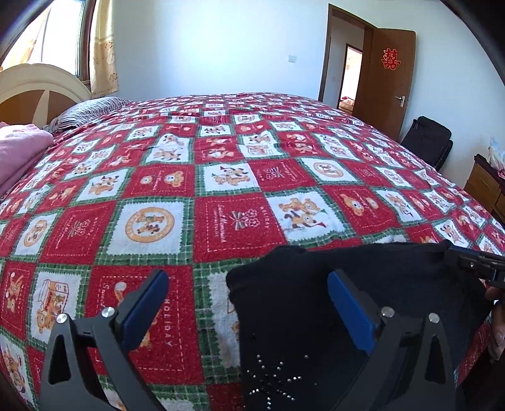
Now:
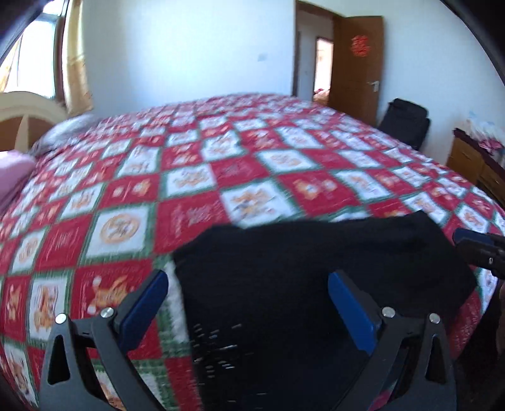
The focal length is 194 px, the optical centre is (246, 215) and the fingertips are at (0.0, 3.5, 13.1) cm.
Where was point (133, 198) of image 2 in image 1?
[165, 190]
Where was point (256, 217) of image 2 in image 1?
[306, 229]
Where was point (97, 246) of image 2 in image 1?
[121, 241]
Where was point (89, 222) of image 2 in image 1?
[112, 211]
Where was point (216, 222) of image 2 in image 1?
[266, 230]
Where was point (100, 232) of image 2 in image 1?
[125, 226]
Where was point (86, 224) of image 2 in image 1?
[108, 214]
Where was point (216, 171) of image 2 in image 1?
[258, 172]
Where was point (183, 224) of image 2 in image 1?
[227, 229]
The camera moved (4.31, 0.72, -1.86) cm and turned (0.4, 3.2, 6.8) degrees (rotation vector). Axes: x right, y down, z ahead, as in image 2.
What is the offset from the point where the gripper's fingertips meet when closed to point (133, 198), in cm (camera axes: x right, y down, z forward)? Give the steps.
Match in image 1: (165, 190)
Lens distortion: too large to triangulate
Depth by eye ≈ 24.4 cm
Right of the camera ≈ -16.3 cm
Down from the camera ≈ -2.4 cm
From the fingertips = (right, down, depth) − fingertips = (-16.3, -2.4, 24.4) − (0.0, 3.5, 13.1) = (-16.3, -5.9, 11.3) cm
If I closed now, would that point be between the fingertips? no
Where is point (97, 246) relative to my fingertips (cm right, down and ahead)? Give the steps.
Match in image 1: (121, 241)
Lens distortion: large, but it has little effect on this depth
Corrected for the turn = (121, 241) rotated by (-0.4, -3.2, -6.8) degrees = (109, 259)
Disparity in y = 259 − 246 = 13 px
Pixels from centre = 259 − 215 = 44 px
Depth = (focal length × move down − pixels from centre × move ahead) / disparity = (194 × 0.72 − 44 × (-1.86)) / 13 = (139.68 − (-81.84)) / 13 = 221.52 / 13 = 17.0 cm
Right of the camera ≈ -17.0 cm
Down from the camera ≈ 3.5 cm
From the fingertips = (right, down, depth) − fingertips = (-17.0, 3.5, 17.0) − (0.0, 3.5, 13.1) = (-17.0, 0.0, 3.9) cm
If I closed now, would that point be between the fingertips? no
